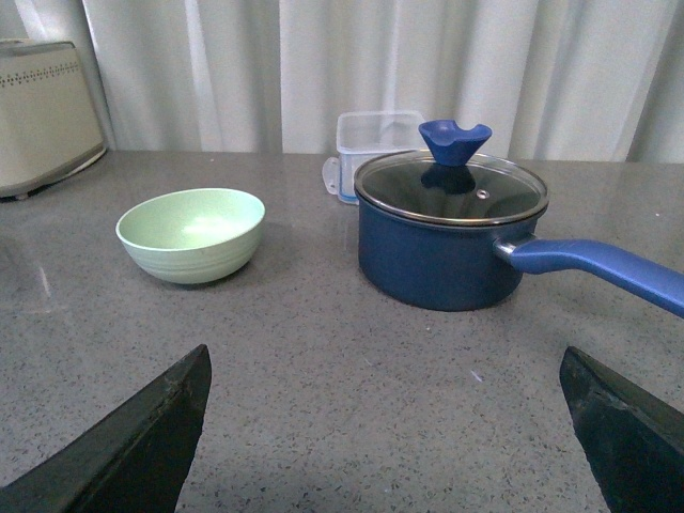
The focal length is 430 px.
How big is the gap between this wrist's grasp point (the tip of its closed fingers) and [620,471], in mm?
53

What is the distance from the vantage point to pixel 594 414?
87mm

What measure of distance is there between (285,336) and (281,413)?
2.96 inches

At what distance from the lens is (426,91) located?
68.5cm

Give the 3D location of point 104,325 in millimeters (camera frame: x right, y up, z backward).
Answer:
(-198, -53, -350)

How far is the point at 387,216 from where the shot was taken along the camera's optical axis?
334mm

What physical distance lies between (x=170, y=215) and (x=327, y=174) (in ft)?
0.860

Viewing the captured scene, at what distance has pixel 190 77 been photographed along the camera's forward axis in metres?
0.705

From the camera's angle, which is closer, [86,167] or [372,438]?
[372,438]

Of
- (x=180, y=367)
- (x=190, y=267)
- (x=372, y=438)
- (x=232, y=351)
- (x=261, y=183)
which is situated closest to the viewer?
(x=180, y=367)

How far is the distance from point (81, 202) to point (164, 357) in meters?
0.367

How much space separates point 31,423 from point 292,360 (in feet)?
0.560

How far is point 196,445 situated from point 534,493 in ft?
0.691

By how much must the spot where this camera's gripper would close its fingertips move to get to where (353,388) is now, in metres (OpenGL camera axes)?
(0.000, -0.065, -0.192)

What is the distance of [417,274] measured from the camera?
0.349 metres

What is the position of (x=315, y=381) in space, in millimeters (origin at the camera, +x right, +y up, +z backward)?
(-19, -84, -299)

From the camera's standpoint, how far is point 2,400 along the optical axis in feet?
0.935

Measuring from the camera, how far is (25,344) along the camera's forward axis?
331 mm

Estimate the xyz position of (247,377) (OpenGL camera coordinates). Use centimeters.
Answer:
(-6.7, -8.2, -30.1)

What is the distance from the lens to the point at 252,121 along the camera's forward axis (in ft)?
2.433

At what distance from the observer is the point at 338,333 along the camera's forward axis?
34.1 centimetres

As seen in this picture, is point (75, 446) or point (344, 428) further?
point (344, 428)

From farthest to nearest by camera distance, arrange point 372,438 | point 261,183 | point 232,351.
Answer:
point 261,183, point 232,351, point 372,438

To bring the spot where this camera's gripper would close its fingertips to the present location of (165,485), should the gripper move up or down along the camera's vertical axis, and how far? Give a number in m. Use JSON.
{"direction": "down", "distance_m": 0.020}

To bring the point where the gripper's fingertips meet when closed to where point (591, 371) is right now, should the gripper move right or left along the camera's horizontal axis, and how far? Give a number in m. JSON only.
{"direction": "right", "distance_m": 0.045}

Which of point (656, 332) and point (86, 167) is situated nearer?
point (656, 332)

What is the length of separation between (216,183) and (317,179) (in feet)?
0.493
